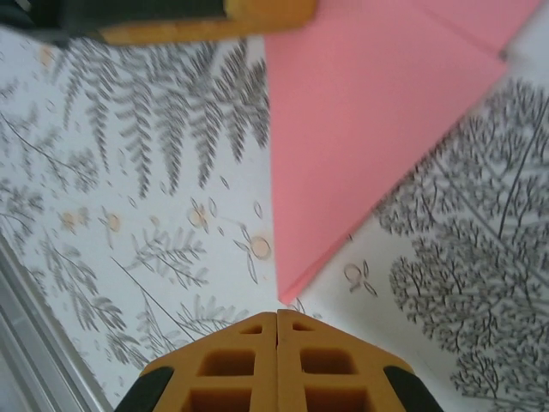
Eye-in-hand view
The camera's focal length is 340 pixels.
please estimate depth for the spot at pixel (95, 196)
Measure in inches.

Somewhere near 7 inches.

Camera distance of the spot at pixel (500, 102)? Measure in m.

About 0.09 metres.

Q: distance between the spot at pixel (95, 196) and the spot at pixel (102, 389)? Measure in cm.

Approximately 11 centimetres.

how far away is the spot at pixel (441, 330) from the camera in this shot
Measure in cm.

I'd say 10 centimetres.

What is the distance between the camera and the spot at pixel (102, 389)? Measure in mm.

Estimated at 189 millimetres.

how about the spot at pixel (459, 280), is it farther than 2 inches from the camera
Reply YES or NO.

YES

